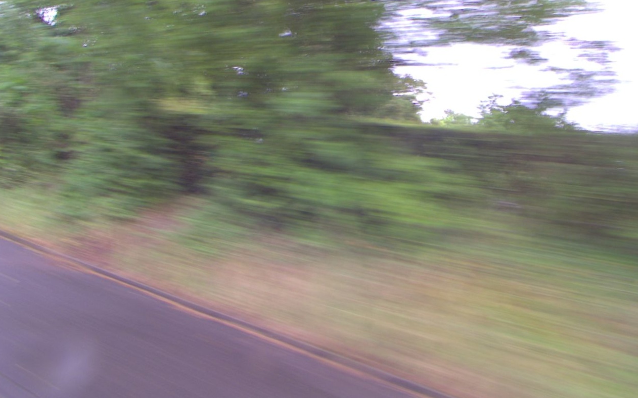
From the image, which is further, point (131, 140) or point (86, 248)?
point (131, 140)

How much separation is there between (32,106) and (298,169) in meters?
6.28

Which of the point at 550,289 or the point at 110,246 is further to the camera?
the point at 110,246

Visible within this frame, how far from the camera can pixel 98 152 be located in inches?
329

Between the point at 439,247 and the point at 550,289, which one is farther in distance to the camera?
the point at 439,247

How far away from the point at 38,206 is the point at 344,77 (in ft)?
21.0

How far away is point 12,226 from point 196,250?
4.01 metres

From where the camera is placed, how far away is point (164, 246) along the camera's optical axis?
6.35 metres

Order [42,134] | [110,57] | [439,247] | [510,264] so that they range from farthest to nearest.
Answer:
[42,134] > [110,57] > [439,247] > [510,264]

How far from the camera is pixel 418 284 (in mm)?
4654

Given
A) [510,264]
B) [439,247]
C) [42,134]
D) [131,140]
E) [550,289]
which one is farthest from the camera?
[42,134]

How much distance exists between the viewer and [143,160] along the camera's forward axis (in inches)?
332

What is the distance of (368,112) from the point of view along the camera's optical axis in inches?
214

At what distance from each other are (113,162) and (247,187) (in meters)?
3.20

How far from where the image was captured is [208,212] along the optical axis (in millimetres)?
7116

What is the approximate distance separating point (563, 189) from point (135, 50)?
6.74 m

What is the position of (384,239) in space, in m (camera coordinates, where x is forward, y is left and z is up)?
(5.27, -0.69, -0.40)

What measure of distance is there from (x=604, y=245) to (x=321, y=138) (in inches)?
124

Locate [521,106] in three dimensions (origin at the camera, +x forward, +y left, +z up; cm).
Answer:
(548, -227, 100)

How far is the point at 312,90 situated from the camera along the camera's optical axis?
634cm

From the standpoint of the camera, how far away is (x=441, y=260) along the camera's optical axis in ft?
15.8

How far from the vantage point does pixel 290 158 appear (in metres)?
5.83

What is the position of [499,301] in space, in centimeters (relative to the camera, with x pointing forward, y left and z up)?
(429, -158, -86)
